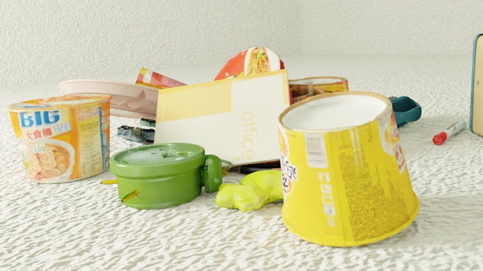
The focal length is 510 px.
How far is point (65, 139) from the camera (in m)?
0.710
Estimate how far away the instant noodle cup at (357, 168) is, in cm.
49.8
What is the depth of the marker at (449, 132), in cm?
85.3
